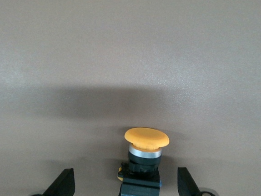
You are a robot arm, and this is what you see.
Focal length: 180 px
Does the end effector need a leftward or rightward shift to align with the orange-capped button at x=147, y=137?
The orange-capped button at x=147, y=137? right.
